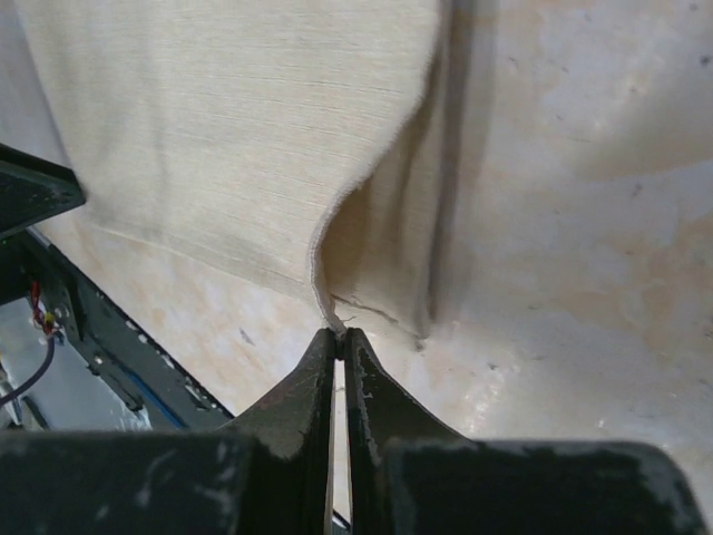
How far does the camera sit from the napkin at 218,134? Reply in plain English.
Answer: It's 8.0 inches away.
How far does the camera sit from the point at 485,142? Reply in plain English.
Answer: It's 5.2 inches away.
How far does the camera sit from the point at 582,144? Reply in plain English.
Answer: It's 4.6 inches away.
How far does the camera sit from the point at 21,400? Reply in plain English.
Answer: It's 31.4 inches away.
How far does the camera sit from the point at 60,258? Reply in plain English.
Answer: It's 16.2 inches away.
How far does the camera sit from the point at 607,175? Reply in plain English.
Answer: It's 4.5 inches away.
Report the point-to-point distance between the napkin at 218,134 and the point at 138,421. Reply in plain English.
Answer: Approximately 12.9 inches.
